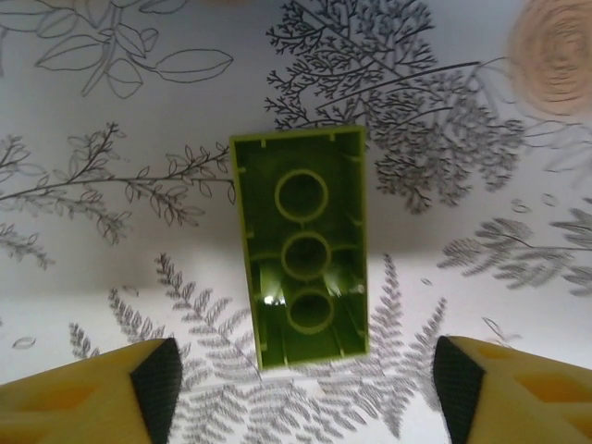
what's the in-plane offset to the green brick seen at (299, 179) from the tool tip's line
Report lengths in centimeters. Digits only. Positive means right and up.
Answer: (-0.2, 4.0)
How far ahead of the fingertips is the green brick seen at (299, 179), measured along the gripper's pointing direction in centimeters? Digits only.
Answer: 2.2
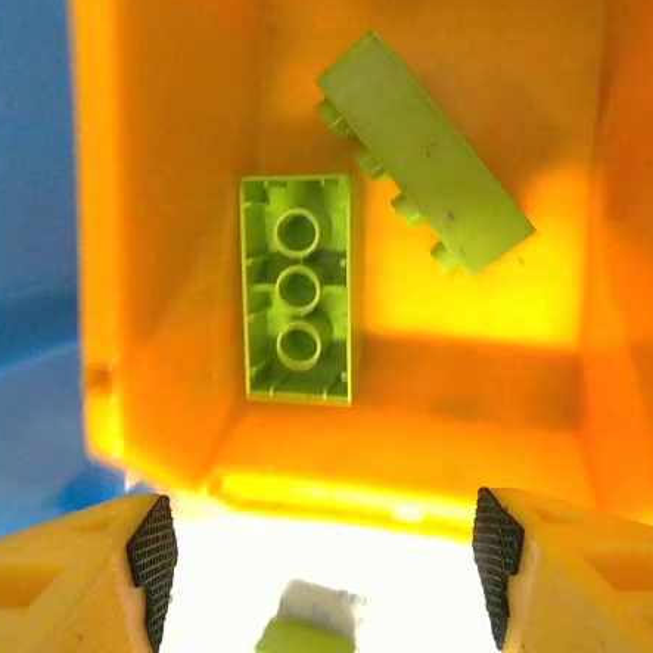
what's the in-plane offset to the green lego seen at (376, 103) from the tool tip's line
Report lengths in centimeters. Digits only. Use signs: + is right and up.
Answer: (1.4, 5.5)
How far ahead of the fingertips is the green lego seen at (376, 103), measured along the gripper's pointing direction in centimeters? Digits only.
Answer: 7.8
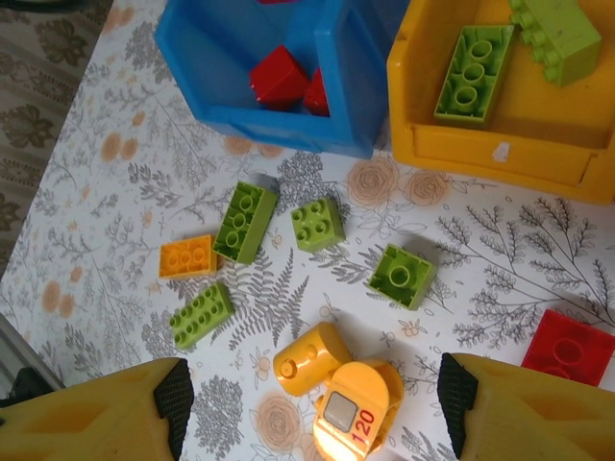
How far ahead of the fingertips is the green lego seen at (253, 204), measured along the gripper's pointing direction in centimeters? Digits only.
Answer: 21.9
